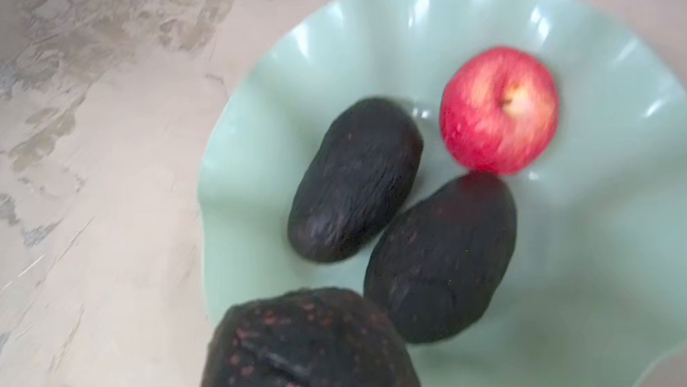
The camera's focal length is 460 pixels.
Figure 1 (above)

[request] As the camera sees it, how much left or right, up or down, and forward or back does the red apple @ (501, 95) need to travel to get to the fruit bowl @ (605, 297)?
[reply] Right: 4.0 cm; down: 8.7 cm; back: 1.5 cm
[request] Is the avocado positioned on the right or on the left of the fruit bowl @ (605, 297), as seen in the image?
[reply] Left
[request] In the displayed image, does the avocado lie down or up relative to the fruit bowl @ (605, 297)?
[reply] Up
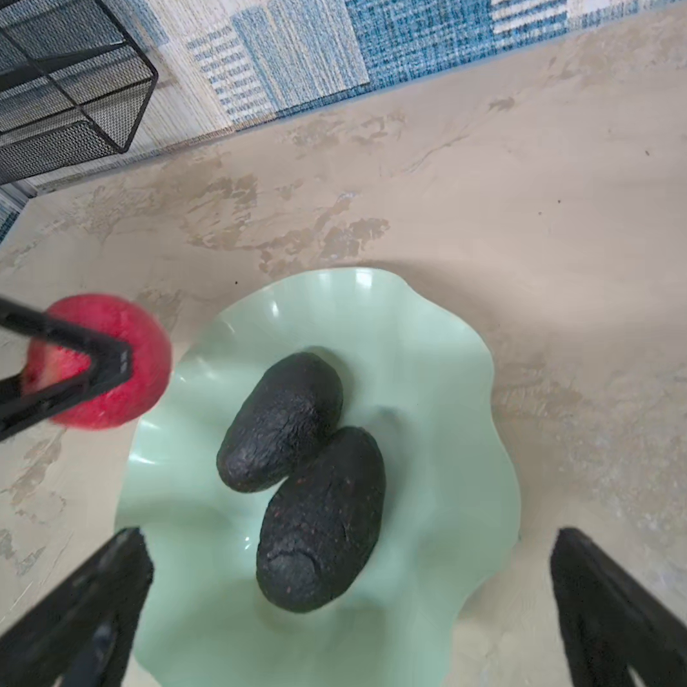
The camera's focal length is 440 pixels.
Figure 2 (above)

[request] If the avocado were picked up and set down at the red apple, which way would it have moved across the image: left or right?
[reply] Left
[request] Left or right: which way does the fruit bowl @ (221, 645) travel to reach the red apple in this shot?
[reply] Left
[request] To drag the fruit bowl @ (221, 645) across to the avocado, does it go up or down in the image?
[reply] Up
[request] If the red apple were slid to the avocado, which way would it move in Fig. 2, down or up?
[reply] Down
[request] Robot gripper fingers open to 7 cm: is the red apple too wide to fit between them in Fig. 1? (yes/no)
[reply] No
